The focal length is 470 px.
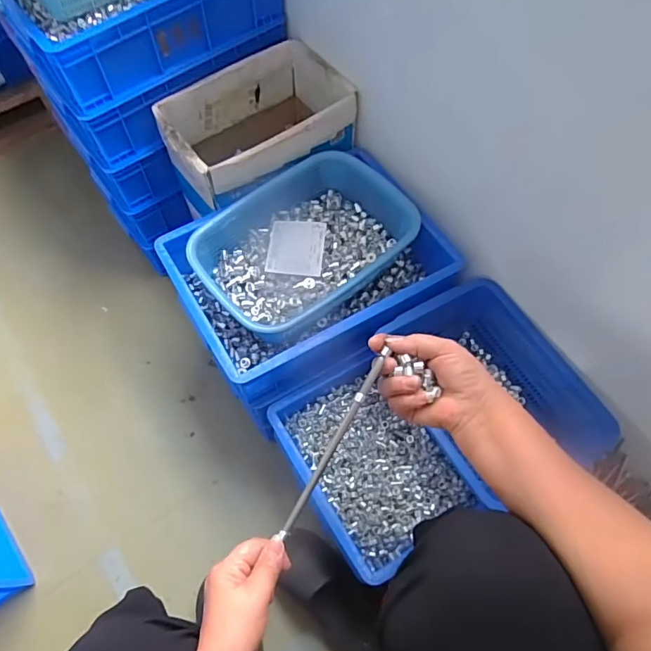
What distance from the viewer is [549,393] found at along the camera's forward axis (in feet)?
2.417

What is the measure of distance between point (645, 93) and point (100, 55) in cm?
71.4

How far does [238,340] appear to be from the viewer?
2.522 feet

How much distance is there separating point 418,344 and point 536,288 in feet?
1.189

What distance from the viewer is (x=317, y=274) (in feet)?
2.510

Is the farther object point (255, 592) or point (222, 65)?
point (222, 65)

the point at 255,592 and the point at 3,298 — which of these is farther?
the point at 3,298

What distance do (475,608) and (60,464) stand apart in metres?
0.849

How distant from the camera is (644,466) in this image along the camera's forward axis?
2.283 ft

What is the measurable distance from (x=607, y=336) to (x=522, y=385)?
0.468ft

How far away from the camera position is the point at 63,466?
34.59 inches

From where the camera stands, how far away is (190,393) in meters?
0.970

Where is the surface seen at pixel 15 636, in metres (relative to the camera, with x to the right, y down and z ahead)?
(-0.536, 0.538, 0.711)

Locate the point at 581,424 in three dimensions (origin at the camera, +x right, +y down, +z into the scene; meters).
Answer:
(0.372, 0.152, 0.707)

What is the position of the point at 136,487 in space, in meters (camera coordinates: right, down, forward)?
(-0.377, 0.324, 0.869)

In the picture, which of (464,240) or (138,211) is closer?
(464,240)

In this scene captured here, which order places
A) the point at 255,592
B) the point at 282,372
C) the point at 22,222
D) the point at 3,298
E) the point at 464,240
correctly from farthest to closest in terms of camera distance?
the point at 22,222, the point at 3,298, the point at 464,240, the point at 282,372, the point at 255,592

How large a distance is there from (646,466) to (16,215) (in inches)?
58.48

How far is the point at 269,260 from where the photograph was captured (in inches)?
30.66

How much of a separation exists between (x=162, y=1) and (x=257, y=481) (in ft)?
2.671

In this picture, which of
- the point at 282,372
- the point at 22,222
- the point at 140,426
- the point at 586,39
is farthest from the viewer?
the point at 22,222

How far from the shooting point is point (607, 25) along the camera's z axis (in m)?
0.521

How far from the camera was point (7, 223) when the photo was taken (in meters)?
1.218
